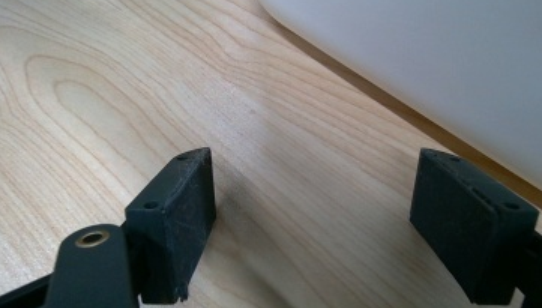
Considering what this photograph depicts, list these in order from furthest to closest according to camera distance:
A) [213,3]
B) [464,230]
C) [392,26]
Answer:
[213,3], [392,26], [464,230]

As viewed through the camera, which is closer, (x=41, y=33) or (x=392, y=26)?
(x=392, y=26)

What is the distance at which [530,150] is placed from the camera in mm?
87

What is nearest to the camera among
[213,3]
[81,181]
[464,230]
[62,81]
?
[464,230]

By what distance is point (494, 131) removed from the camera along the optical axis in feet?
0.30

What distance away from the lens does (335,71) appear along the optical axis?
0.13 meters

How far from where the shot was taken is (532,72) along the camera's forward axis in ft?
0.24

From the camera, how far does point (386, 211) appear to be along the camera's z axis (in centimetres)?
10.4

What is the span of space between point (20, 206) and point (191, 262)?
0.233 feet

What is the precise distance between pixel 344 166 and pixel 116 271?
7.8cm

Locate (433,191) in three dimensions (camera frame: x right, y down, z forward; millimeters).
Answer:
(41, 10, 81)

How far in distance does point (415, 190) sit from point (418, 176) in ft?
0.04

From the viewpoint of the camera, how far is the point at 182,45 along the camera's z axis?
0.476ft

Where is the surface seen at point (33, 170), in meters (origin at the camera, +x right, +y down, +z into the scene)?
(-0.082, 0.006, 0.117)

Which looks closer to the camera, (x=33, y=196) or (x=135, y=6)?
(x=33, y=196)

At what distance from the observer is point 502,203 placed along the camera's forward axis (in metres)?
0.06

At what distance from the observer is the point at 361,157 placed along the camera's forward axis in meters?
0.11

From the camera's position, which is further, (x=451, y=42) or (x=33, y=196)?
(x=33, y=196)

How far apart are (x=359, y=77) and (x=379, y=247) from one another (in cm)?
6.9

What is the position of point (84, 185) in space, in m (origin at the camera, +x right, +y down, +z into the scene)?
(-0.063, 0.011, 0.113)

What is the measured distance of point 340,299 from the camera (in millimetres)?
92

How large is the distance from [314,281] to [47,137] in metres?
0.11

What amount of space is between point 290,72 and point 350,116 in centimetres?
3.2
